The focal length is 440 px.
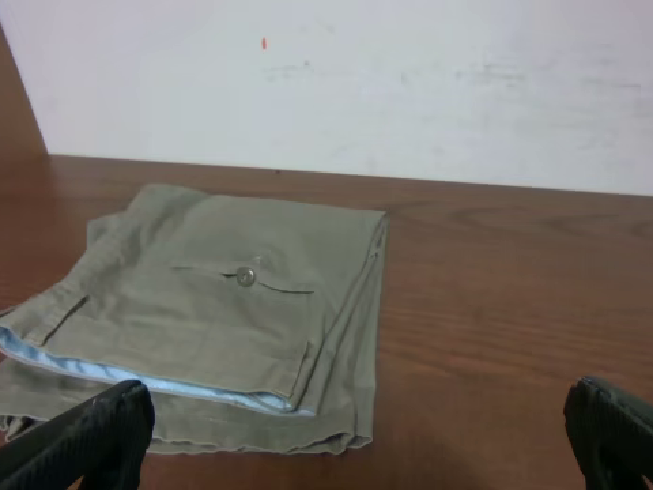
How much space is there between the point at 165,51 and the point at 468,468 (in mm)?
562

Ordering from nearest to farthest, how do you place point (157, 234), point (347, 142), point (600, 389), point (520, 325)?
point (600, 389) → point (520, 325) → point (157, 234) → point (347, 142)

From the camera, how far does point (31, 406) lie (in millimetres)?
296

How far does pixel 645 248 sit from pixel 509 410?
296 mm

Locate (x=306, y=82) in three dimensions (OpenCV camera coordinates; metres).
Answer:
(-0.024, -0.202, 0.553)

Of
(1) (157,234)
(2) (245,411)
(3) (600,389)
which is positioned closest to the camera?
(3) (600,389)

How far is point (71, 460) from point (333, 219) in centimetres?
39.0

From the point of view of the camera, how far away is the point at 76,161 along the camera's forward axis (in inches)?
26.18

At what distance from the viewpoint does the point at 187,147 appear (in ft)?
2.08

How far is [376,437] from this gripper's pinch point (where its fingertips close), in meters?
0.20

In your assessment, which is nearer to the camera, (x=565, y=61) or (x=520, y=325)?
(x=520, y=325)

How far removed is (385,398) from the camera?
296mm

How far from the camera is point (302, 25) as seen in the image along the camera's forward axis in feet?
1.70

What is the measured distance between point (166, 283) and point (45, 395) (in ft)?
0.35

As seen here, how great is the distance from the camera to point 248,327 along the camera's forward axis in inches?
12.75

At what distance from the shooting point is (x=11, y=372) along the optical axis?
12.65 inches

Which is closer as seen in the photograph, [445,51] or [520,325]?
[520,325]

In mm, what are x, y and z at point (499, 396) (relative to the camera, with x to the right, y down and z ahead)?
(119, 104, 293)

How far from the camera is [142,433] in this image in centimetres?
9.5

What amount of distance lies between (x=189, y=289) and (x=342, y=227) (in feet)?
0.52

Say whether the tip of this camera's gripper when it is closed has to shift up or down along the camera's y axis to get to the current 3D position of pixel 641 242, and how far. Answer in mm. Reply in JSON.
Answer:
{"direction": "up", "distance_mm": 36}

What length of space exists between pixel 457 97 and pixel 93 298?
44.2 cm

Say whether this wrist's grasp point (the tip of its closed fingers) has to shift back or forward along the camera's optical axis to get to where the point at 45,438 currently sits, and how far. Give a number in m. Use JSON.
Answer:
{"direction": "back", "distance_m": 0.026}

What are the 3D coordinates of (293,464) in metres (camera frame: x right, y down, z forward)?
(-0.019, 0.128, 0.259)

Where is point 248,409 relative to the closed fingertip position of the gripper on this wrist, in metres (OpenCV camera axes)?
(-0.055, 0.068, 0.183)

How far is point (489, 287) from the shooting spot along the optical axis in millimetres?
396

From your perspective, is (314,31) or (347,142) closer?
(314,31)
